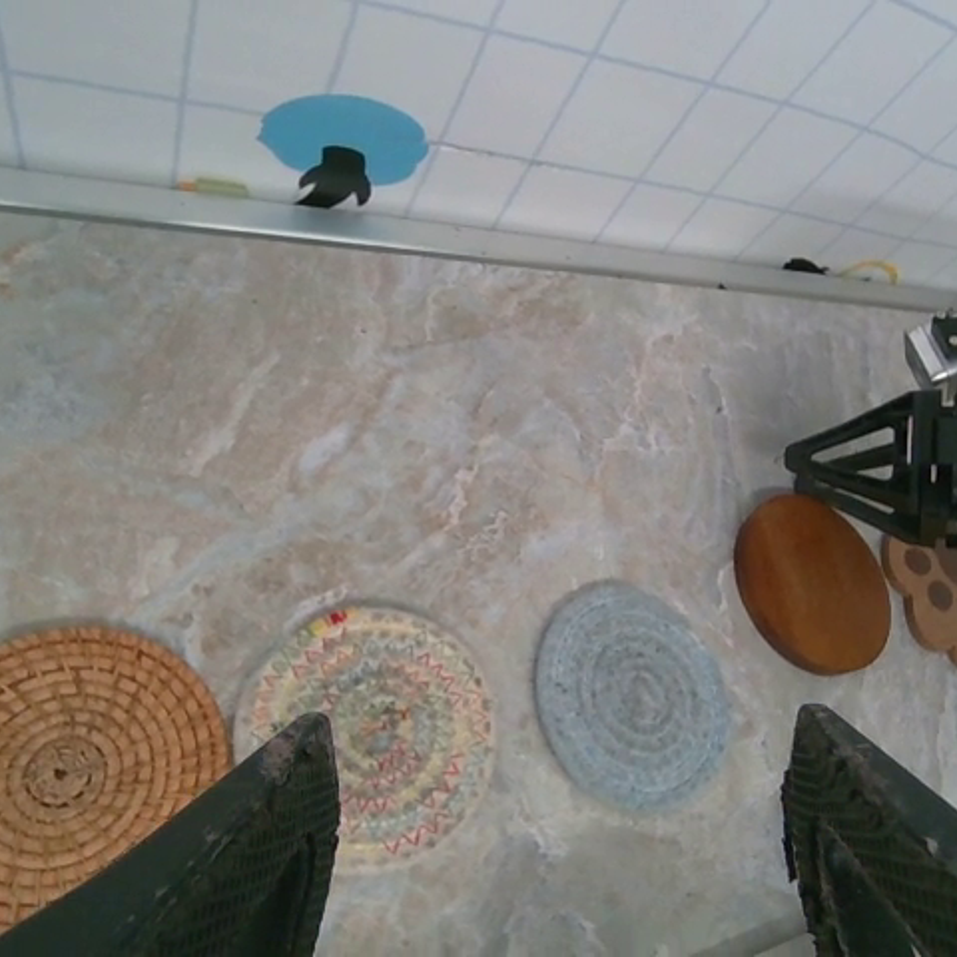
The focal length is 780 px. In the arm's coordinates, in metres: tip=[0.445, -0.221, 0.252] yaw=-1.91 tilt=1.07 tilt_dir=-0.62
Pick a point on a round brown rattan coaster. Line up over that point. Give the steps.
Round brown rattan coaster: at (46, 768)
Where the gripper would land: (263, 869)
Gap right in the picture: about -0.078 m
Gap up in the picture: about 0.029 m
Picture right, in the arm's axes = (cos(yaw), sin(yaw)) = (cos(-1.91), sin(-1.91)) = (-0.333, -0.943)
Picture up, in the arm's axes = (-sin(yaw), cos(yaw)) = (0.943, -0.333)
Move = gap right * picture right + gap up * picture up = -0.078 * (-0.333, -0.943) + 0.029 * (0.943, -0.333) = (0.053, 0.064) m
Target = tip + move = (0.445, -0.221) + (0.053, 0.064) = (0.498, -0.157) m
Distance to move = sqrt(0.053^2 + 0.064^2) = 0.083 m
Lined up before moving (within 0.02 m)? 0.083 >= 0.02, so no
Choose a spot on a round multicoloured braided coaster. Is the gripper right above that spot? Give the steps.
Round multicoloured braided coaster: at (367, 708)
Where the gripper would land: (263, 869)
Gap right in the picture: about 0.031 m
Gap up in the picture: about 0.061 m
Picture right, in the arm's axes = (cos(yaw), sin(yaw)) = (cos(-1.91), sin(-1.91)) = (-0.333, -0.943)
Picture up, in the arm's axes = (-sin(yaw), cos(yaw)) = (0.943, -0.333)
Move = gap right * picture right + gap up * picture up = 0.031 * (-0.333, -0.943) + 0.061 * (0.943, -0.333) = (0.047, -0.050) m
Target = tip + move = (0.445, -0.221) + (0.047, -0.050) = (0.492, -0.271) m
Distance to move = sqrt(0.047^2 + (-0.050)^2) = 0.069 m
Lined up (within 0.02 m)? 0.069 >= 0.02, so no
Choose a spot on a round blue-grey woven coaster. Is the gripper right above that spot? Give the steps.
Round blue-grey woven coaster: at (631, 692)
Where the gripper would land: (263, 869)
Gap right in the picture: about 0.156 m
Gap up in the picture: about 0.081 m
Picture right, in the arm's axes = (cos(yaw), sin(yaw)) = (cos(-1.91), sin(-1.91)) = (-0.333, -0.943)
Picture up, in the arm's axes = (-sin(yaw), cos(yaw)) = (0.943, -0.333)
Move = gap right * picture right + gap up * picture up = 0.156 * (-0.333, -0.943) + 0.081 * (0.943, -0.333) = (0.024, -0.174) m
Target = tip + move = (0.445, -0.221) + (0.024, -0.174) = (0.469, -0.395) m
Distance to move = sqrt(0.024^2 + (-0.174)^2) = 0.176 m
Lined up (within 0.02 m)? 0.176 >= 0.02, so no
